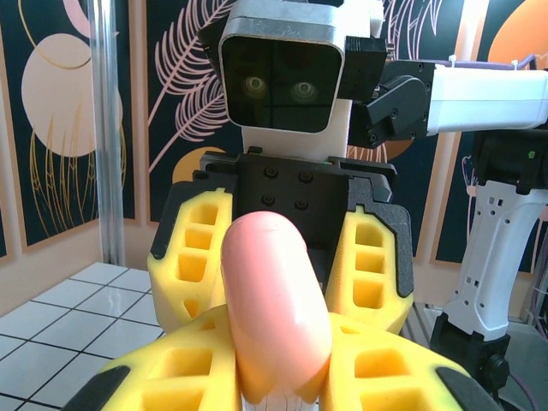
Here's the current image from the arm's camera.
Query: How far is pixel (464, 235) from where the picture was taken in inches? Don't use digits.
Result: Twenty-nine inches.
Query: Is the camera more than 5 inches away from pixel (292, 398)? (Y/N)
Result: N.
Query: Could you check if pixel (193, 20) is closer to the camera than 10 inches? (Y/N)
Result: N.
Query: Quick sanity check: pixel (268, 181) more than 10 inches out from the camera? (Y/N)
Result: N.
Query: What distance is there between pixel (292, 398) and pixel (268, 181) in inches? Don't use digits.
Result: Four inches.
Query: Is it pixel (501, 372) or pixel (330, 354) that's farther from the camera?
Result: Pixel (501, 372).
